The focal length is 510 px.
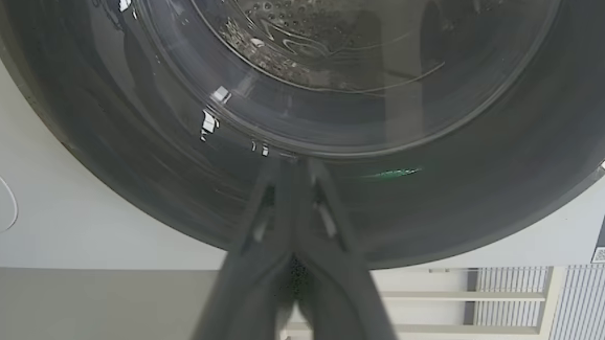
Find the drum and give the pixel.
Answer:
(297, 20)

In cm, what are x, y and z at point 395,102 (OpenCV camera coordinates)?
(7.7, -5.5, 41.7)

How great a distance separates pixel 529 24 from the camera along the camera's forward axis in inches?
14.35

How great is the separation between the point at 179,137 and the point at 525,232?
0.312m

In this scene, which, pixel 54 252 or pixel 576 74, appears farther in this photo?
pixel 54 252

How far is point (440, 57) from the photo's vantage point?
1.319 ft

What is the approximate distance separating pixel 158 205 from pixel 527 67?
0.298 m

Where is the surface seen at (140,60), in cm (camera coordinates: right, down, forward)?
(-11.9, -8.0, 37.1)

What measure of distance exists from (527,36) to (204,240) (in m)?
0.295

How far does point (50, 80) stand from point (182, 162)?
0.365 feet

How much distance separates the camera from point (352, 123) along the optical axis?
432 mm

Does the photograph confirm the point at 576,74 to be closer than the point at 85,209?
Yes

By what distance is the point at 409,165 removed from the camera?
0.417 m

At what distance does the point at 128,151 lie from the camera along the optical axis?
38.1 cm

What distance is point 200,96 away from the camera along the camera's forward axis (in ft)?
1.322

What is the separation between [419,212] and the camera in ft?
1.353

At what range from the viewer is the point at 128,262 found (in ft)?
1.653

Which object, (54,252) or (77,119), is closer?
(77,119)
